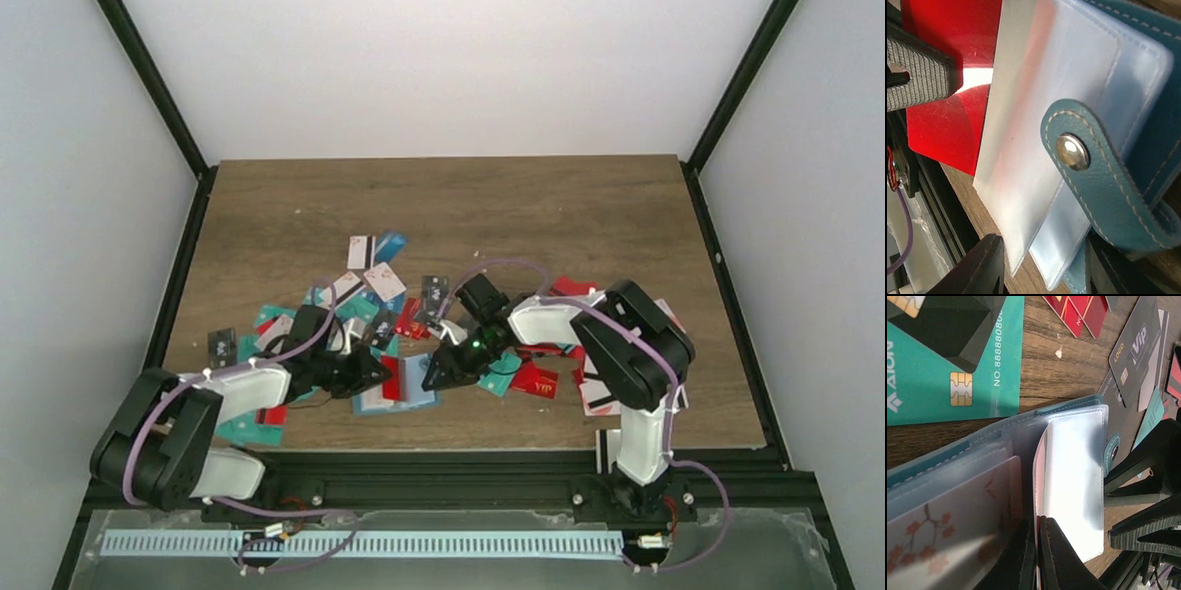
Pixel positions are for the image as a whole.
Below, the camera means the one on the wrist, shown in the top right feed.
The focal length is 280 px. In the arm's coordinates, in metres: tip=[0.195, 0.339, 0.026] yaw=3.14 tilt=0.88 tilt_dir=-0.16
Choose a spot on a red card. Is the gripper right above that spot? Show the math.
Red card: pixel (943, 108)
Where the gripper would land: (1049, 247)
Error right in the image ~ -0.051 m
Error up in the image ~ 0.044 m
Image right, in the arm's axes = (cos(yaw), sin(yaw)) = (cos(3.14), sin(3.14)) = (-1.000, 0.002)
Image up, in the arm's axes = (-sin(yaw), cos(yaw)) = (-0.002, -1.000)
Move = error right * image right + error up * image up = -0.051 * (-1.000, 0.002) + 0.044 * (-0.002, -1.000) = (0.051, -0.044) m
Goal = tip + move = (0.195, 0.339) + (0.051, -0.044) = (0.246, 0.295) m
Length of the move = sqrt(0.051**2 + (-0.044)**2) = 0.067 m
Lined up (within 0.02 m)? 0.067 >= 0.02, so no
